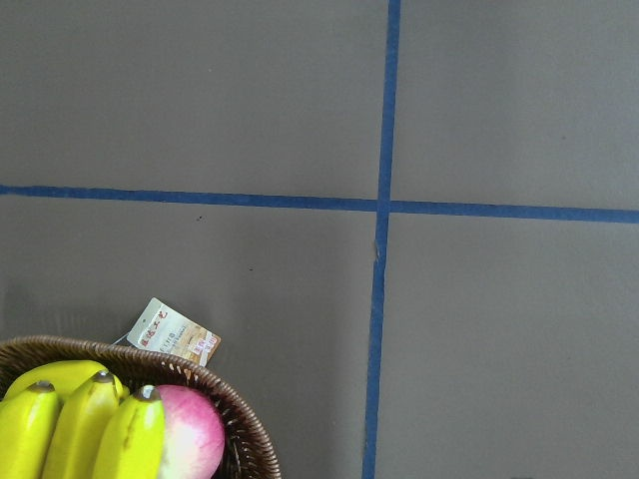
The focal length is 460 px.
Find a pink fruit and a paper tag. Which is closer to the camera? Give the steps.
Pink fruit: at (195, 435), depth ≈ 32.9 cm
Paper tag: at (176, 334), depth ≈ 39.5 cm
Depths: 32.9 < 39.5
Closer: pink fruit
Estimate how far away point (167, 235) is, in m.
0.410
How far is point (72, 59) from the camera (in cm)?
43.2
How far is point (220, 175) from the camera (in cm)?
40.7
